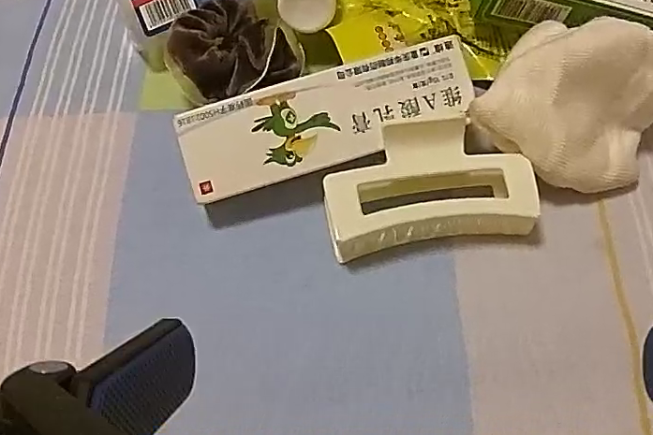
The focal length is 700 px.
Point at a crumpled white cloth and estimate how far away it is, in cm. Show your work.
Pixel: (579, 103)
Edges: (536, 172), (630, 21)
Size in the image = sqrt((630 - 536)^2 + (172 - 21)^2) = 178 px
Real size ≈ 7.8 cm
Depth = focal length * real size / size in the image = 700 * 7.8 / 178 = 30.7 cm
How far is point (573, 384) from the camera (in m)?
0.269
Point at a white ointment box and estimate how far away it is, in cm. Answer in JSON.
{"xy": [325, 131], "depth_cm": 28.7}
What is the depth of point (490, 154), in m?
0.295
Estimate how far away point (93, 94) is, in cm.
33.3
